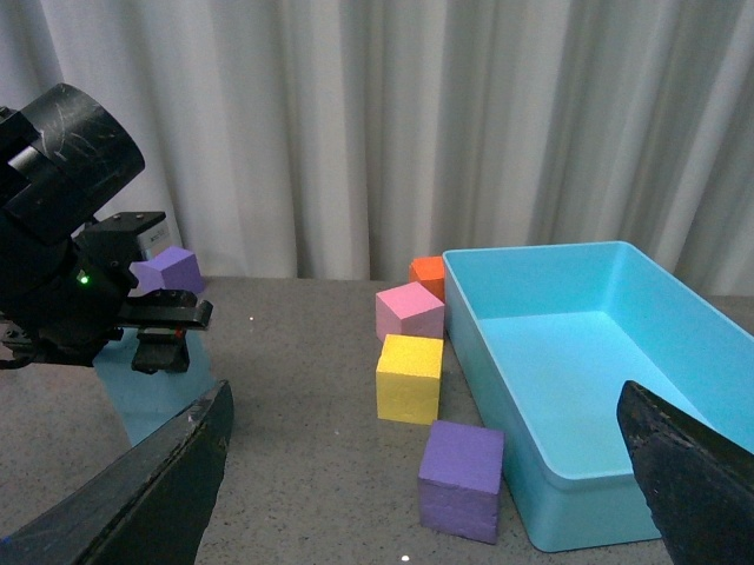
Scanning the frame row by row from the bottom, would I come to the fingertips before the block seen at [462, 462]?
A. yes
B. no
B.
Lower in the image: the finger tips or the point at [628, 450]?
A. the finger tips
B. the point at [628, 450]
B.
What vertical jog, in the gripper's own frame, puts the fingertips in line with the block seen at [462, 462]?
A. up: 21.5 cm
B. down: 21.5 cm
B.
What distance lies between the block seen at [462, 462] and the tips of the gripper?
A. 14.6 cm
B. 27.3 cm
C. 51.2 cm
B.
